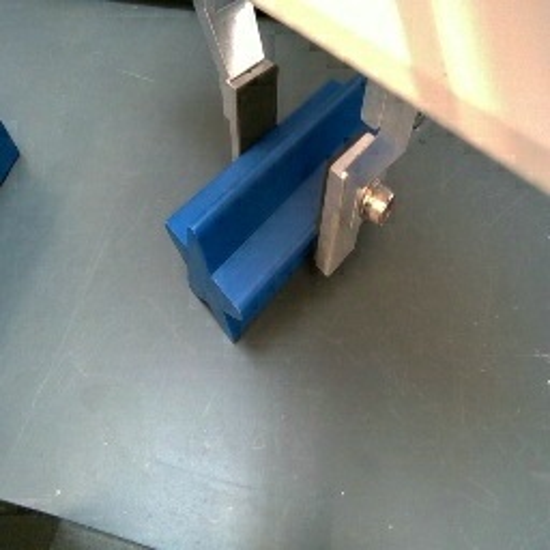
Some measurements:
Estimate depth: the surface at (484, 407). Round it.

Estimated at 12 cm.

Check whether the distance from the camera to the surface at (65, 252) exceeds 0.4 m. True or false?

False

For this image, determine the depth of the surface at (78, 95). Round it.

The surface at (78, 95) sits about 21 cm away.

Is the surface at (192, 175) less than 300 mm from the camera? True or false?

True

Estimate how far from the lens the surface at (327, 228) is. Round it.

Around 12 cm.

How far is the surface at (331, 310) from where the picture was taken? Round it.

The depth is 14 cm.

